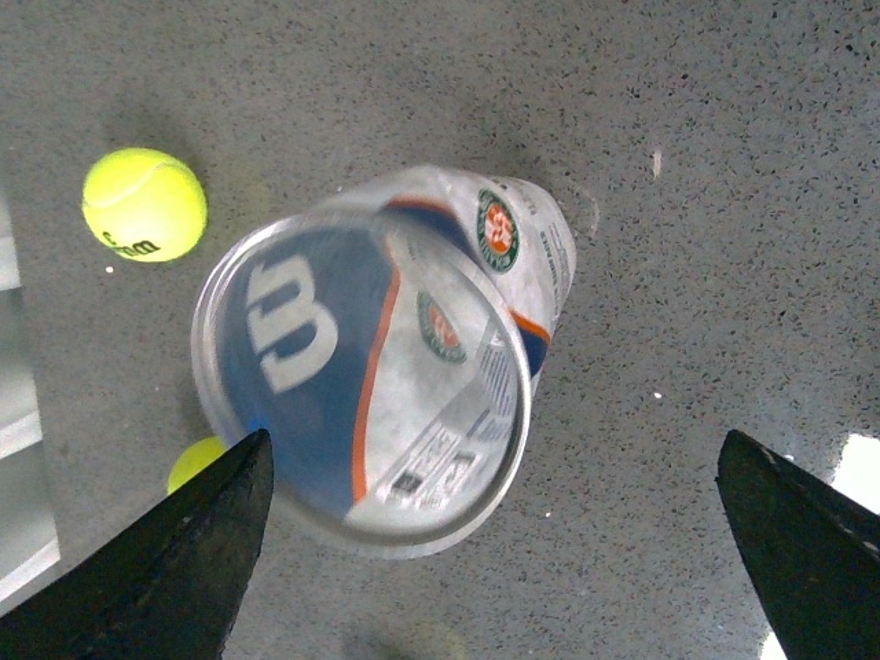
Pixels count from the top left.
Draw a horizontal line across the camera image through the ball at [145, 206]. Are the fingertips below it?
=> Yes.
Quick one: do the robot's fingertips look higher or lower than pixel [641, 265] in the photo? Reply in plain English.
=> In the photo, the robot's fingertips appear lower than pixel [641, 265].
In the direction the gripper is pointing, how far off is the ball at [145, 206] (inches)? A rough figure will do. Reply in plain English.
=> 9 inches forward.
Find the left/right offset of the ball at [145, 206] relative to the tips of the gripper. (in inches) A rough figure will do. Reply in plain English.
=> It's 7 inches to the left.
